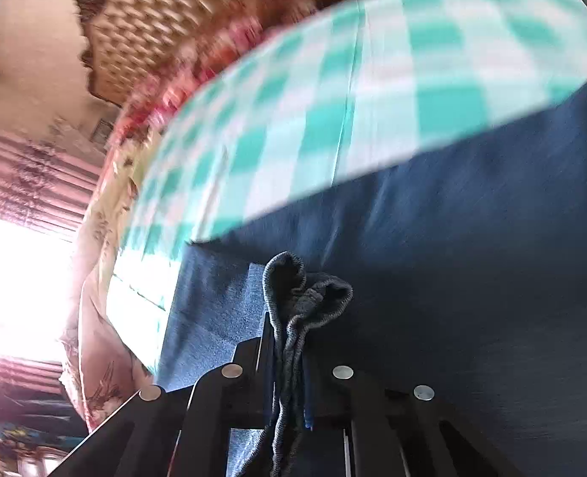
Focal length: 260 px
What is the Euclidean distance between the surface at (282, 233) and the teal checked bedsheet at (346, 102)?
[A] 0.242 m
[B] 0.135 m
B

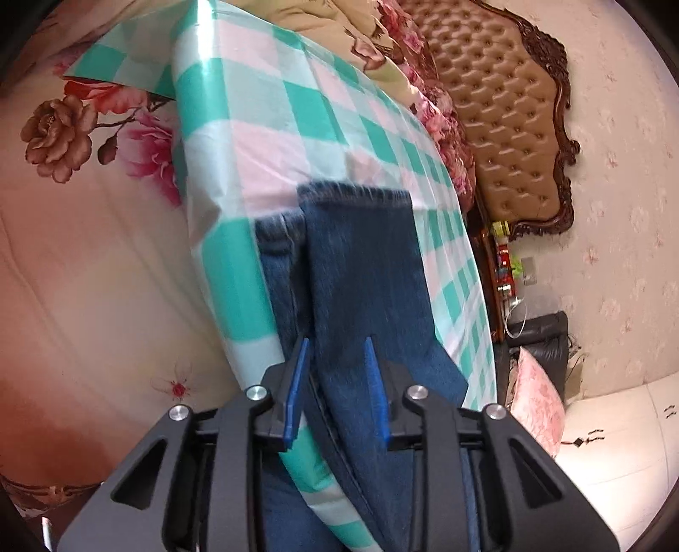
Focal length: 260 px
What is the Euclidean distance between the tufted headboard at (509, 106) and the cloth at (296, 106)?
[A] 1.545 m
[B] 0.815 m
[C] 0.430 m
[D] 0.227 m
A

